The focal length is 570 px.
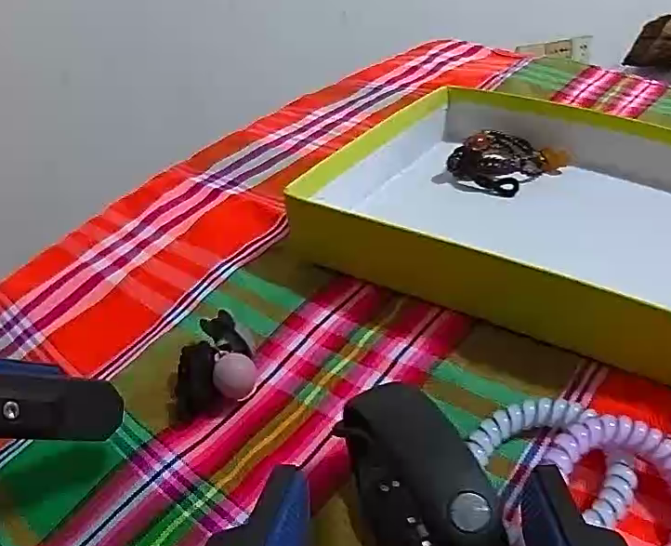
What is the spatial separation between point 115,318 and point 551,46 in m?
1.252

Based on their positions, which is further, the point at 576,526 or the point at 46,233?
the point at 46,233

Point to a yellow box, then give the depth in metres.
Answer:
[601, 309], 0.173 metres

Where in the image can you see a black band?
(424, 505)

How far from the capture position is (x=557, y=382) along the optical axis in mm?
181

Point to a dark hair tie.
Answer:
(500, 160)

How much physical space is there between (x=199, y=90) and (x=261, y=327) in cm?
77.8

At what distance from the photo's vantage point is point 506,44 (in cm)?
114.3

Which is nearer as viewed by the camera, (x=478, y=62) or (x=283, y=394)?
(x=283, y=394)

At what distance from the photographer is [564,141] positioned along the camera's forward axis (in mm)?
298

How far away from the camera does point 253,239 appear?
27.9 cm

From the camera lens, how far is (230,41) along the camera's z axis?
2.902 ft

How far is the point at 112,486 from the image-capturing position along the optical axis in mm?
174

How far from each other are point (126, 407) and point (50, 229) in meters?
0.802

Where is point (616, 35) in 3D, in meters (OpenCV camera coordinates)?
(0.702, -0.640, 1.269)

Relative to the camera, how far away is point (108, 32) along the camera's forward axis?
0.776 meters

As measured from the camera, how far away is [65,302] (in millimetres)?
264

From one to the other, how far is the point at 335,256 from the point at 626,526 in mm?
155

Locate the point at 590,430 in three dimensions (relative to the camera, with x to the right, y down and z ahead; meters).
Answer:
(0.070, 0.043, 0.142)

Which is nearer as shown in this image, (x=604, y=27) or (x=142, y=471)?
(x=142, y=471)
